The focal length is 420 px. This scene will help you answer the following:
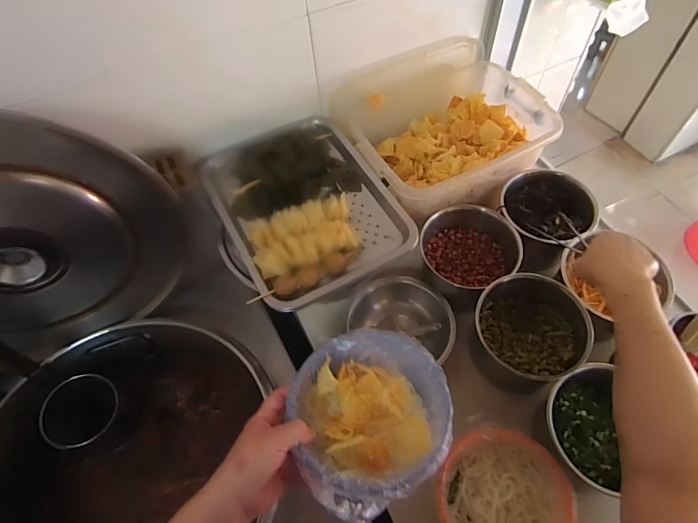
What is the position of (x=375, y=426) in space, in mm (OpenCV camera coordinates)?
(33, 197, 499)

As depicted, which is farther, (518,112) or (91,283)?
(518,112)

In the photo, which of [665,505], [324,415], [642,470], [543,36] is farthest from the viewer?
[543,36]

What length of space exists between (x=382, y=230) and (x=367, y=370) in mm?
243

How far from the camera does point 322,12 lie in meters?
0.67

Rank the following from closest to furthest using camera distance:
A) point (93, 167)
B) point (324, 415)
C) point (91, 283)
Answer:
point (324, 415) < point (93, 167) < point (91, 283)

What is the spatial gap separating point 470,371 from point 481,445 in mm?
153

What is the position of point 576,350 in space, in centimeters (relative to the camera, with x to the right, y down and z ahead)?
(36.4, 14.2, 65.1)

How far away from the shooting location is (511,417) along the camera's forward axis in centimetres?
69.7

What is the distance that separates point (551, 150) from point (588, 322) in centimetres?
157.7

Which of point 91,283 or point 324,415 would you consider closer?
point 324,415

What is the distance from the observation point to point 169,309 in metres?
0.81

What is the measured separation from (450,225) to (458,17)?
0.39 meters

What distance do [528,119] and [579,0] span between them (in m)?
0.30

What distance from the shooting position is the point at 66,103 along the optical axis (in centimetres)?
60.4

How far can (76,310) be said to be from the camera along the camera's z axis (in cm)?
75.7

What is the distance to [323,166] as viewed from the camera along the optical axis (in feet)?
2.36

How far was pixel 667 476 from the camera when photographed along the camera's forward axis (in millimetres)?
360

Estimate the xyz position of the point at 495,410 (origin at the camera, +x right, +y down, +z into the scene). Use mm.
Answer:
(253, 257, 707)

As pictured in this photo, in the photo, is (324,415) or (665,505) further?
(324,415)

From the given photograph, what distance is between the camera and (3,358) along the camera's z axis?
2.153 feet

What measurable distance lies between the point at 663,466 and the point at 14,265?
32.52 inches

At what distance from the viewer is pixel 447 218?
80.8 cm
